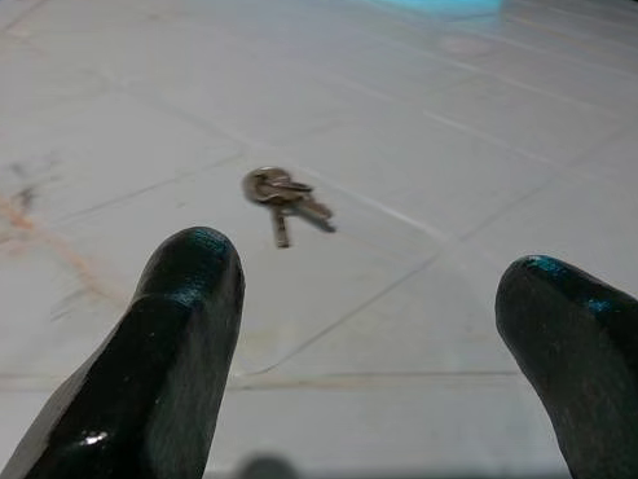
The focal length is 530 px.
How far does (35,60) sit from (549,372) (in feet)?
1.222

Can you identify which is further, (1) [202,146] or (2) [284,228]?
(1) [202,146]

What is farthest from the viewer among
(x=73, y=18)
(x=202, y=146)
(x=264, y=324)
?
(x=73, y=18)

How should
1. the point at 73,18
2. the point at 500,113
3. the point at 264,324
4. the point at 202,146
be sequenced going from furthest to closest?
the point at 73,18, the point at 500,113, the point at 202,146, the point at 264,324

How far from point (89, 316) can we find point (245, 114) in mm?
169

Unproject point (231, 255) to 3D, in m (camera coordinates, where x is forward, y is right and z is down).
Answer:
(0.098, -0.016, 0.003)

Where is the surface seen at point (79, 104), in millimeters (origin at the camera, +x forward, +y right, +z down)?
(305, -135, -77)

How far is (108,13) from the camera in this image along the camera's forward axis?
448mm

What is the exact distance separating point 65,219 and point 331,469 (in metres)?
0.149

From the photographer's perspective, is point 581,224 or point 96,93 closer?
point 581,224

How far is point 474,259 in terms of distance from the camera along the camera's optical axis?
0.223m

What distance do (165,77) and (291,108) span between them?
89 mm

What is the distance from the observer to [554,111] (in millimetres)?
368

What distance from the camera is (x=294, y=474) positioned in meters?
0.148

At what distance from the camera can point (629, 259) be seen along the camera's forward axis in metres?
0.232

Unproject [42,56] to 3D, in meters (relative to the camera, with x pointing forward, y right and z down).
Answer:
(0.356, -0.183, -0.121)

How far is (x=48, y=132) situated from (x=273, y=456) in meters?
0.213

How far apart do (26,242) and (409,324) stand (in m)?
0.149

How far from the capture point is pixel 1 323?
6.86 inches

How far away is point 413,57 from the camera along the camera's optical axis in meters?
0.435

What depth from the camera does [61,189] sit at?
236 millimetres

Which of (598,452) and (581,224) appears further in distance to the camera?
(581,224)

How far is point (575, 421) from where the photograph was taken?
0.080 m
